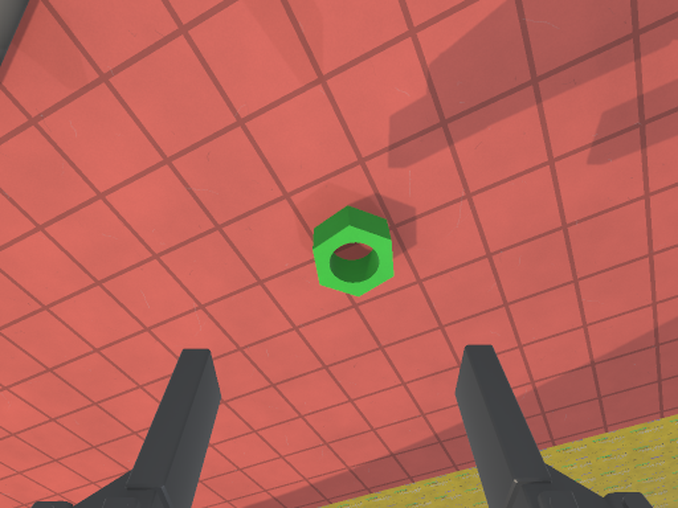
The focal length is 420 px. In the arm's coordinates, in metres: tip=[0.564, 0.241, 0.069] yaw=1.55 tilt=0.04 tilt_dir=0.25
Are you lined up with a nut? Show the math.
Nut: pixel (352, 269)
Where the gripper would land: (334, 211)
Gap right in the picture ~ 0.011 m
Gap up in the picture ~ -0.031 m
Picture right, in the arm's axes = (cos(yaw), sin(yaw)) = (cos(1.55), sin(1.55)) = (0.021, 1.000)
Picture up, in the arm's axes = (-sin(yaw), cos(yaw)) = (-1.000, 0.021)
Move = gap right * picture right + gap up * picture up = 0.011 * (0.021, 1.000) + (-0.031) * (-1.000, 0.021) = (0.031, 0.010) m
Target = tip + move = (0.564, 0.241) + (0.031, 0.010) = (0.595, 0.251) m
Distance to move = sqrt(0.031**2 + 0.010**2) = 0.033 m
Lined up (within 0.02 m)? 0.033 >= 0.02, so no
